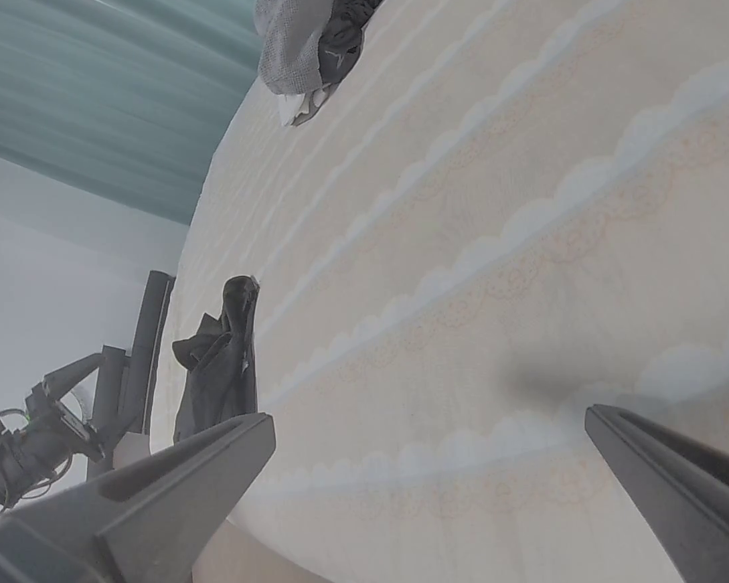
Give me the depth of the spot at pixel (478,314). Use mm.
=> 143
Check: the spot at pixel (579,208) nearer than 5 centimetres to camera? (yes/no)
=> no
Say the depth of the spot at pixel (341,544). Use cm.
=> 18.7
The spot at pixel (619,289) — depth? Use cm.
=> 9.4
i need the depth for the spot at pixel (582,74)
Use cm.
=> 11.4
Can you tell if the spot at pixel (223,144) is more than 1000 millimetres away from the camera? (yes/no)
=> yes
